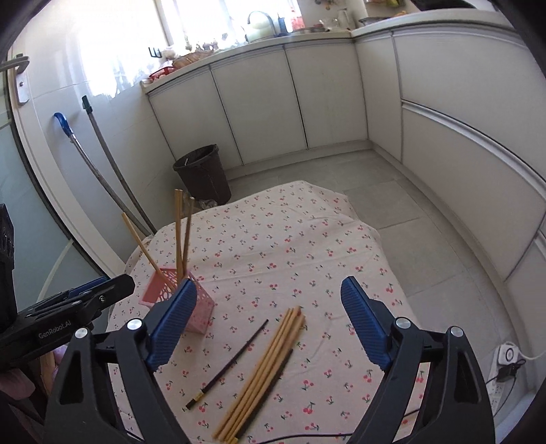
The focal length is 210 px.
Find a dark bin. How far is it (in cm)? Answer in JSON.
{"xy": [203, 174], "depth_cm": 97.3}
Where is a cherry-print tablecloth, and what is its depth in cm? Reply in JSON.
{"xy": [290, 239], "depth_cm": 41.8}
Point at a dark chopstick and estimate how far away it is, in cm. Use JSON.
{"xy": [277, 377], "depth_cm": 23.4}
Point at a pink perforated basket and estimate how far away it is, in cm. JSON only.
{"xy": [201, 307], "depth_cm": 31.9}
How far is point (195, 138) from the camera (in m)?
1.104
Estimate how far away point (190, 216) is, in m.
0.247
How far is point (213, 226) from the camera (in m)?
0.527
